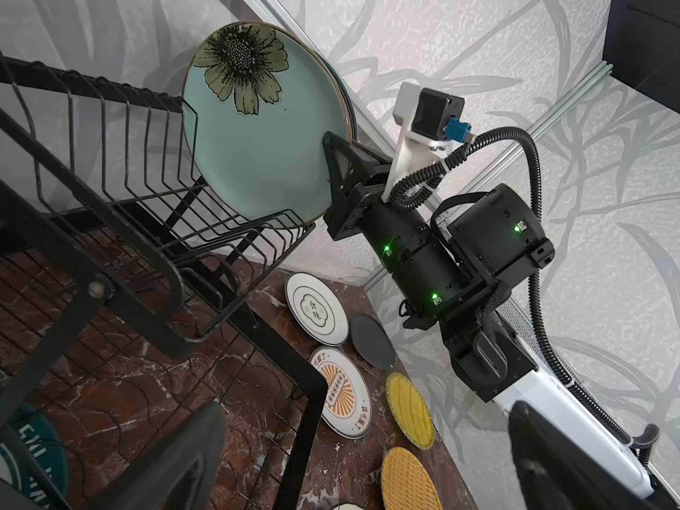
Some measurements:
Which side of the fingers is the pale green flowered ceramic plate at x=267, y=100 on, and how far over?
Left 11.4 centimetres.

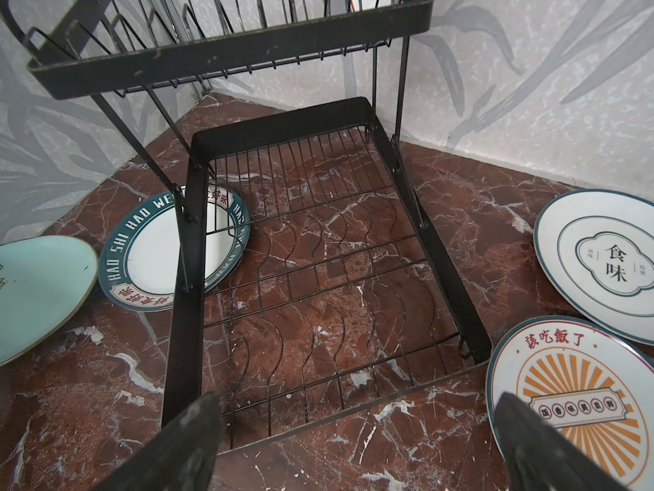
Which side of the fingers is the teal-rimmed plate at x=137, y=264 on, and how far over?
Left 31.0 centimetres.

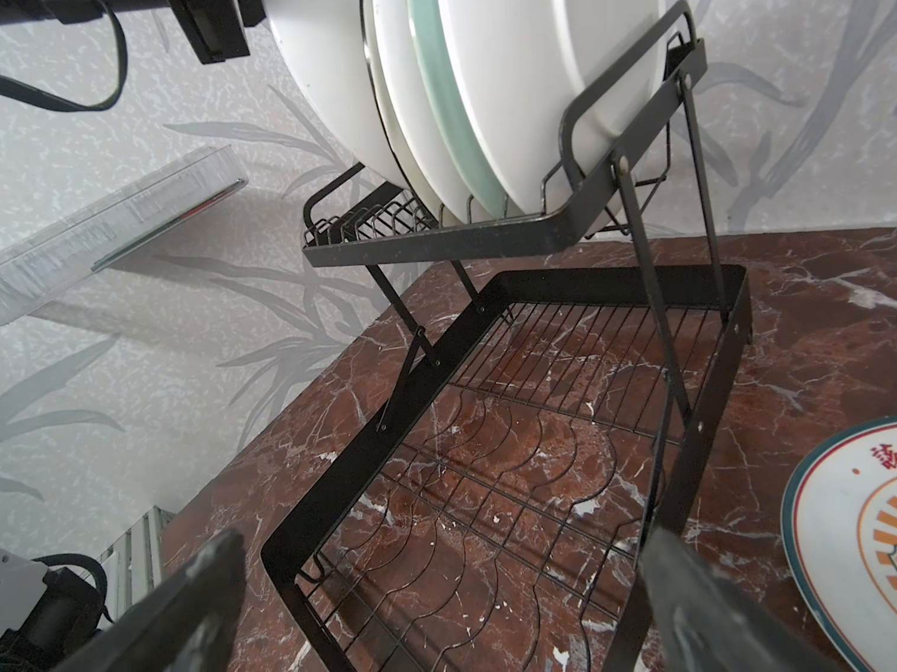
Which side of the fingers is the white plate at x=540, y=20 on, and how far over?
Right 3.8 centimetres.

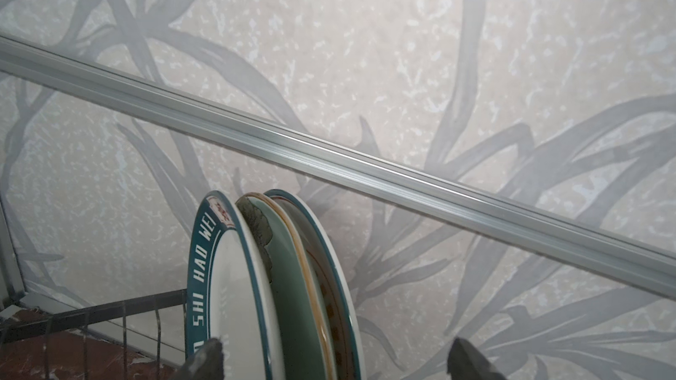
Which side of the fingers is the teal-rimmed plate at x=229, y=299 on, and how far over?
Left 9.0 centimetres.

